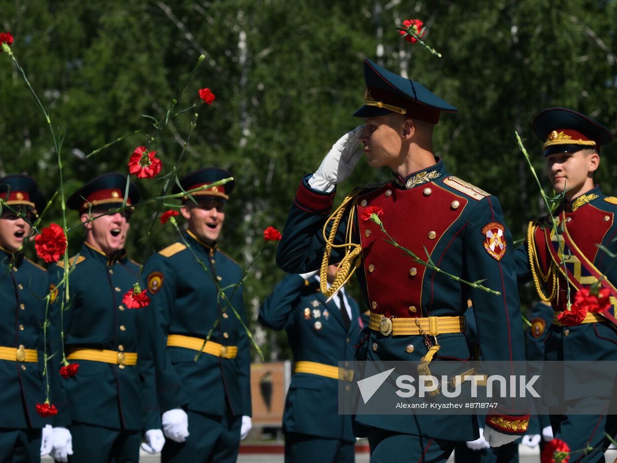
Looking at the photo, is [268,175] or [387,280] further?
[268,175]

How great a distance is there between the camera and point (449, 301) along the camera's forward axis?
387 inches

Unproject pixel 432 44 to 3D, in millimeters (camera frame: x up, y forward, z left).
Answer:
(4126, 49306, -2749)

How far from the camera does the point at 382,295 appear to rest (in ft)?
32.9

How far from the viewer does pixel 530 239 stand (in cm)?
1326

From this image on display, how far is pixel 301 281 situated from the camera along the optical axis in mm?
17422

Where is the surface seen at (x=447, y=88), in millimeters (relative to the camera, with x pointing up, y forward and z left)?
(2890, 45088, -2805)

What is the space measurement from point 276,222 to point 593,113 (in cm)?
669

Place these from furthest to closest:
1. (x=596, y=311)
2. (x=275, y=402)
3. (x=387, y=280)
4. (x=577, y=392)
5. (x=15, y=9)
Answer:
(x=15, y=9)
(x=275, y=402)
(x=577, y=392)
(x=387, y=280)
(x=596, y=311)

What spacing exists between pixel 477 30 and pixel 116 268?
99.3 ft

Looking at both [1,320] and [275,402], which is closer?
[1,320]

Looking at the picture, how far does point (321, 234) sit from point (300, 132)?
35233mm

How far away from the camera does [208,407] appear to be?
15783mm

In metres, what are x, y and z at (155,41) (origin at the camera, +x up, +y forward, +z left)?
(4.22, 49.57, 3.40)

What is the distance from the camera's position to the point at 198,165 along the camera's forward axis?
4491 cm

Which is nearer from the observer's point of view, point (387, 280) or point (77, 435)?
point (387, 280)

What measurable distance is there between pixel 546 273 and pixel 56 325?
3.89m

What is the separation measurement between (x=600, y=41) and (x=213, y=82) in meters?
8.99

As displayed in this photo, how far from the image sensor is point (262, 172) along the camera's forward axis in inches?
1799

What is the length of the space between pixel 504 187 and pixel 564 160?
103 ft

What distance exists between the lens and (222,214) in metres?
16.8

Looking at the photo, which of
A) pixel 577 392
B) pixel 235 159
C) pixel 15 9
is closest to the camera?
pixel 577 392

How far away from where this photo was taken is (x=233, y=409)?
16017 mm
